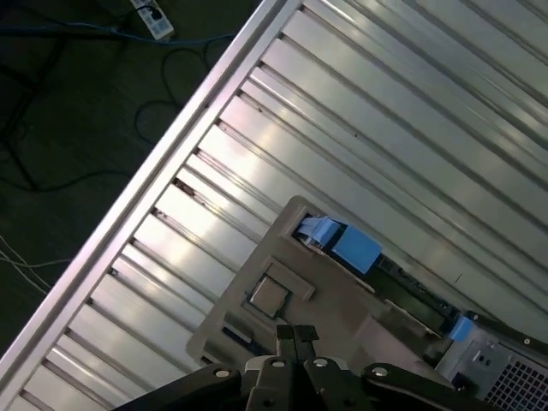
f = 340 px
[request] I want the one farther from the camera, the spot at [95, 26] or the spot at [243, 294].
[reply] The spot at [95, 26].
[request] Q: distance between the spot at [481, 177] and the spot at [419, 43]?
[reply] About 6.6 inches.
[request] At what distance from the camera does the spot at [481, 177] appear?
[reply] About 15.0 inches.
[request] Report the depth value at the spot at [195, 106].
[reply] About 14.7 inches.
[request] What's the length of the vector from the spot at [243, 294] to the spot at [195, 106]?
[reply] About 8.3 inches.
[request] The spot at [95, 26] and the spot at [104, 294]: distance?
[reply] About 43.9 inches.
